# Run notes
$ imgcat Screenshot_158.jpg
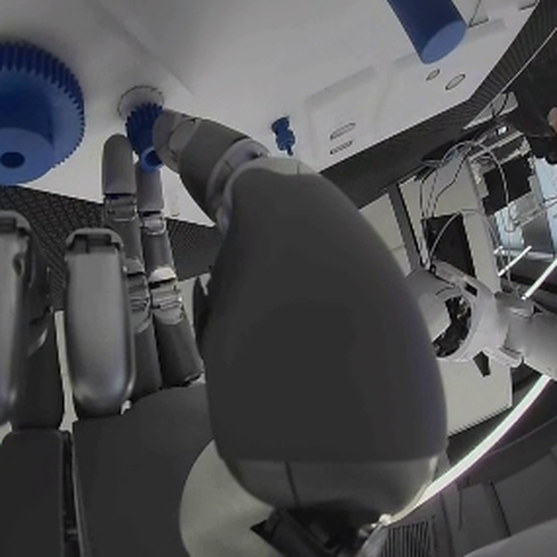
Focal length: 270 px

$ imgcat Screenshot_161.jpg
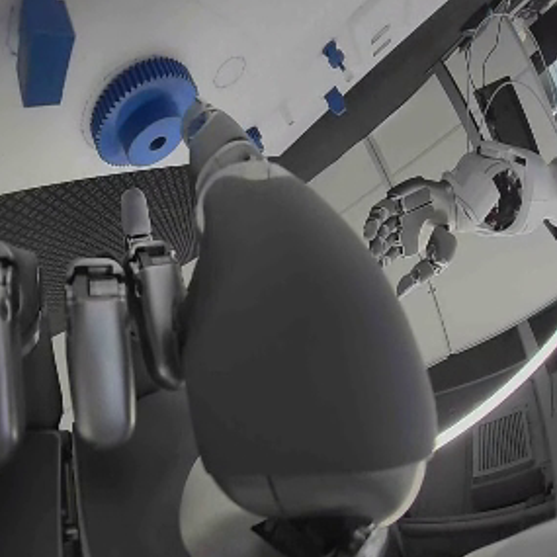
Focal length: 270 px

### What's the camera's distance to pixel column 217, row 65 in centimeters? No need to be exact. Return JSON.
{"result_cm": 13}

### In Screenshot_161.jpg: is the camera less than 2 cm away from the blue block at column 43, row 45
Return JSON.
{"result": false}

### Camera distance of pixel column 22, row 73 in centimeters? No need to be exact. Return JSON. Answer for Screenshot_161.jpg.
{"result_cm": 4}

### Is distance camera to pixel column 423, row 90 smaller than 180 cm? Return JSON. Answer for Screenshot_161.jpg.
{"result": true}

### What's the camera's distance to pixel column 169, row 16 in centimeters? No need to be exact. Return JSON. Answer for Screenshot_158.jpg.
{"result_cm": 7}

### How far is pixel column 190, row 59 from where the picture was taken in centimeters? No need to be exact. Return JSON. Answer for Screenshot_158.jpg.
{"result_cm": 9}

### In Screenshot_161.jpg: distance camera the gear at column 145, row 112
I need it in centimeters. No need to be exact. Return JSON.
{"result_cm": 10}

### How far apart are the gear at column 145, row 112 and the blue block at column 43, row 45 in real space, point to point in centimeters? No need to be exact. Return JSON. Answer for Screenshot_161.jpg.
{"result_cm": 7}

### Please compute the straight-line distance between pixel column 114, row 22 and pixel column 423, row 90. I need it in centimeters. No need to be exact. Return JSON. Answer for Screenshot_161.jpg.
{"result_cm": 157}

